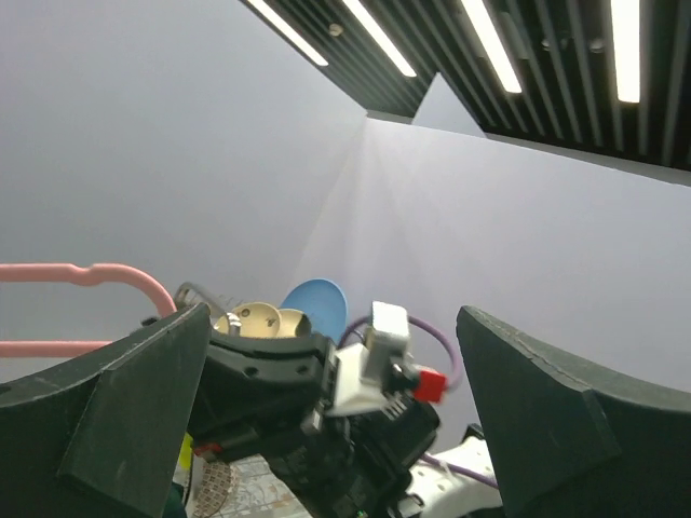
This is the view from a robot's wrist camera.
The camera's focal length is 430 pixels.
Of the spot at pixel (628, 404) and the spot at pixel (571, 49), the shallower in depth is the spot at pixel (628, 404).
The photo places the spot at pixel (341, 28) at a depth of 339.6 centimeters.
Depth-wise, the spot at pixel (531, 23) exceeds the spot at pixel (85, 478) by 247.4 centimeters.
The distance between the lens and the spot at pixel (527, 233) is 89.1 centimeters.
